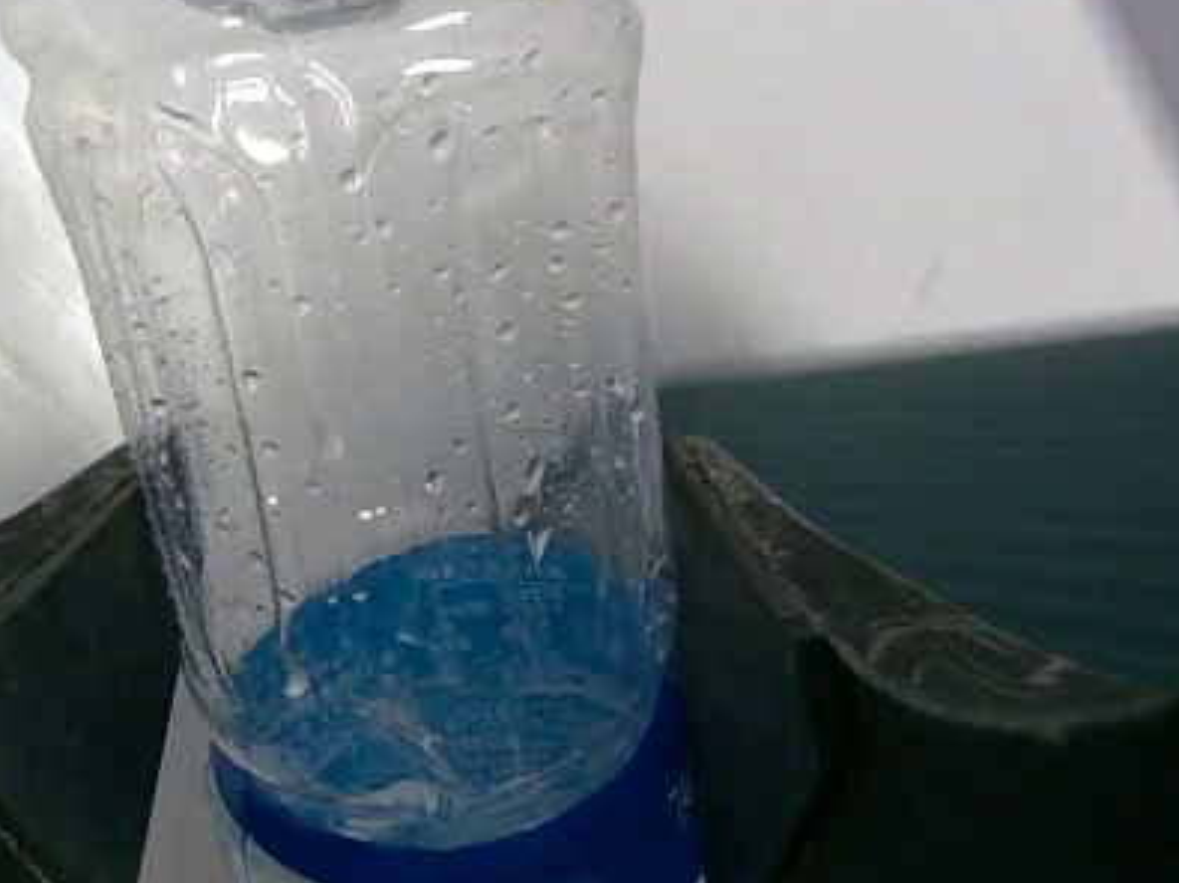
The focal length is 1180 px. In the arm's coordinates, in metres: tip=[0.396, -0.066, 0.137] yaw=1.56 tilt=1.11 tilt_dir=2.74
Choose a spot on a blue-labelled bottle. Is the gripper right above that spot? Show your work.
Blue-labelled bottle: at (458, 523)
Where the gripper would land: (430, 459)
Offset right in the picture ~ -0.010 m (measured in the arm's xy plane; from this camera angle, the point appears right of the landing spot)
Offset up in the picture ~ -0.006 m
Picture right, in the arm's axes = (cos(yaw), sin(yaw)) = (cos(1.56), sin(1.56)) = (0.011, 1.000)
Picture up, in the arm's axes = (-sin(yaw), cos(yaw)) = (-1.000, 0.011)
Move = offset right * picture right + offset up * picture up = -0.010 * (0.011, 1.000) + (-0.006) * (-1.000, 0.011) = (0.006, -0.010) m
Goal = tip + move = (0.396, -0.066) + (0.006, -0.010) = (0.402, -0.076) m
Length of the move = sqrt(0.006**2 + (-0.010)**2) = 0.012 m
Lined up (within 0.02 m)? 0.012 < 0.02, so yes
